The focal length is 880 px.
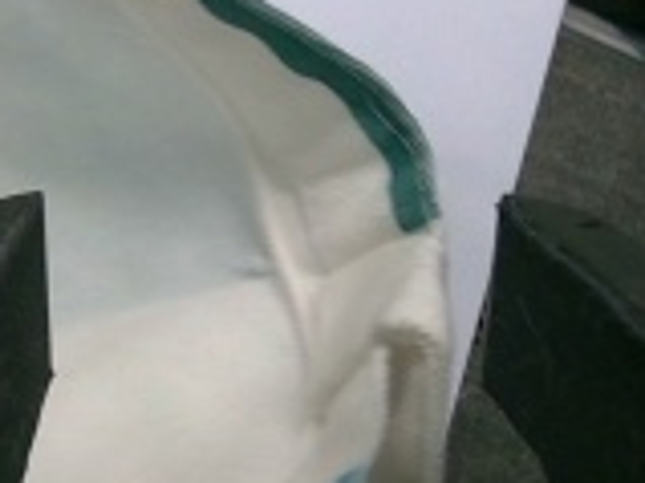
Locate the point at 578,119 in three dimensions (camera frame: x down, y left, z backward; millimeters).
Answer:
(-151, -308, -1133)

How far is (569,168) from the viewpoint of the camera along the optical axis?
3.587ft

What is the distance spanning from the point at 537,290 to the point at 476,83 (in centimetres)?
20.9

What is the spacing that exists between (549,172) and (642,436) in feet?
3.40

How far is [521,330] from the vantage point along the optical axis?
9.7cm

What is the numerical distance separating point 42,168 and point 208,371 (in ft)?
0.21

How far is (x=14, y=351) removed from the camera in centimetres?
8.3

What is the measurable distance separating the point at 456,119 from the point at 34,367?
0.690 feet

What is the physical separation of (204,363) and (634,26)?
1.13 meters

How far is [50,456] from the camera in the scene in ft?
0.65

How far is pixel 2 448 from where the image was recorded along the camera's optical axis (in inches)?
3.11

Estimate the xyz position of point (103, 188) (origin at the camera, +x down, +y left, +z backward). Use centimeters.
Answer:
(-1.3, 5.4, -21.0)

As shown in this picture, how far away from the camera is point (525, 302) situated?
9.6 centimetres

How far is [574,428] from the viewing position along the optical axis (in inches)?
3.45

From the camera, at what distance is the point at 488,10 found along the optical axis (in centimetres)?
31.1

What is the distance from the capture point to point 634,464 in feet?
0.26

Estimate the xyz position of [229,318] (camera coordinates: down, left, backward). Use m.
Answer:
(0.019, 0.023, -0.214)
